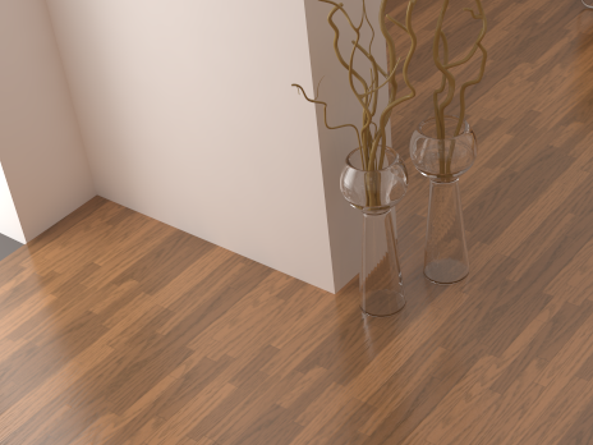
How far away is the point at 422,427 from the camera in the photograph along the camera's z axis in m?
3.13

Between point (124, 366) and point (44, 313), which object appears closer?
point (124, 366)

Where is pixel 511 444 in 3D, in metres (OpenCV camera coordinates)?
(0.59, 0.60, 3.05)

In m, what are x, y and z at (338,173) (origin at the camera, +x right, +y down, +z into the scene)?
(0.13, -0.15, 3.45)

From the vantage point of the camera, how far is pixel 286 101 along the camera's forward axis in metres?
3.32

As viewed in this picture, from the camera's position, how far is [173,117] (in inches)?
146

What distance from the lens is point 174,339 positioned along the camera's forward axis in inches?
140

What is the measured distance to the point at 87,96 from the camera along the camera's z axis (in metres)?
3.96

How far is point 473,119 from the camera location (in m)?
4.43

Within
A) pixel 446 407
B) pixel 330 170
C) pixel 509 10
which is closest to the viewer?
pixel 446 407

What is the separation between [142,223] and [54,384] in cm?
83

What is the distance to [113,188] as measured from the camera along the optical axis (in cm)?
417

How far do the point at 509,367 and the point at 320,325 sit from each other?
61cm

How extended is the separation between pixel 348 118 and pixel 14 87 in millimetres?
1175

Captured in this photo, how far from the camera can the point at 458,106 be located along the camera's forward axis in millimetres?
4515

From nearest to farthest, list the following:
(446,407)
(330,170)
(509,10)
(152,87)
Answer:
(446,407), (330,170), (152,87), (509,10)

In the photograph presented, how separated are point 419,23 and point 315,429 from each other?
249 cm

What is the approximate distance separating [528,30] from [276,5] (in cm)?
213

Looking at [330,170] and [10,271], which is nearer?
[330,170]

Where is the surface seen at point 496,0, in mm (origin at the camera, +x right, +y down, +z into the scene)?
(906, -998, 5227)

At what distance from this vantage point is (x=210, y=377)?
339cm

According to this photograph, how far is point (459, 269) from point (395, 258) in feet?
0.89

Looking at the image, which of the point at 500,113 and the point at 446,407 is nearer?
the point at 446,407
